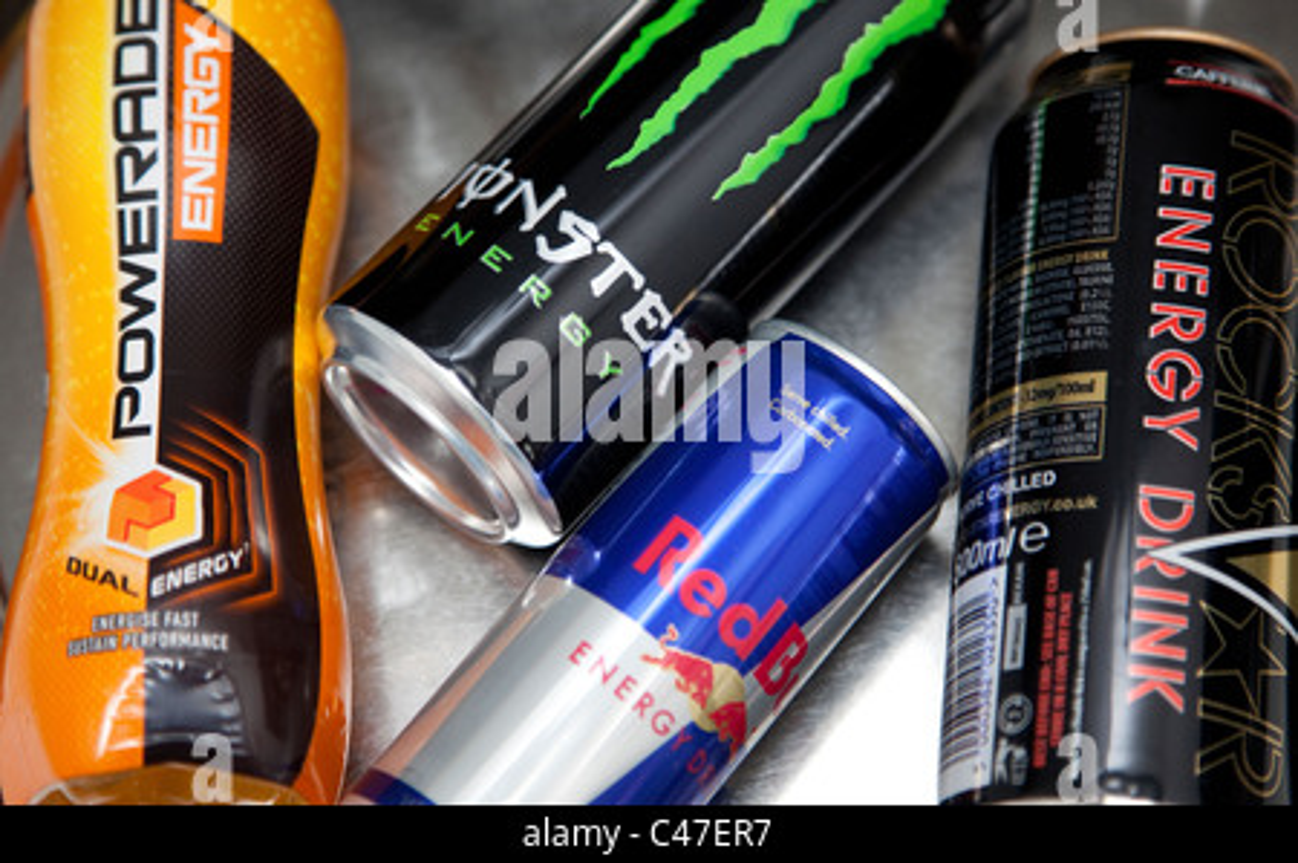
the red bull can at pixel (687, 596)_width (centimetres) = 5.2
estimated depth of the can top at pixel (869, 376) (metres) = 0.487
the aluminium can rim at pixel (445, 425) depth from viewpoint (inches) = 19.4
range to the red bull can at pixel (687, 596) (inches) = 18.5
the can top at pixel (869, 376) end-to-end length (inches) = 1.9
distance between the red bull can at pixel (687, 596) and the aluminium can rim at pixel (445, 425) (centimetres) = 6.3
